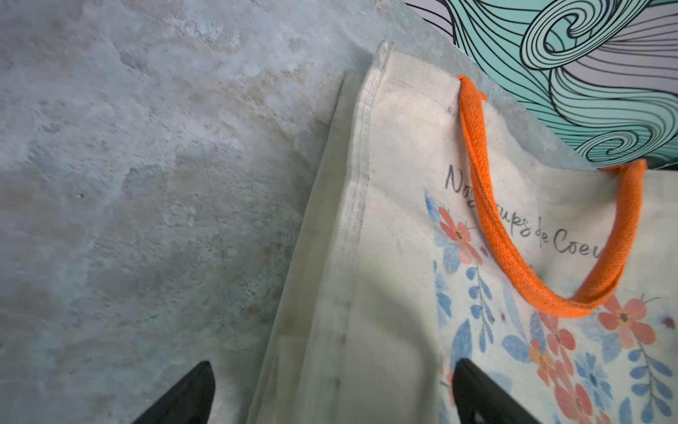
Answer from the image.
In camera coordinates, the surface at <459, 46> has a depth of 403 millimeters.
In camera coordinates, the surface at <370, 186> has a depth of 156 millimeters.
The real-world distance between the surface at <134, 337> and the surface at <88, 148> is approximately 87 millimeters.
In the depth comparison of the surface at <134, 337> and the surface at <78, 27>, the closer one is the surface at <134, 337>.
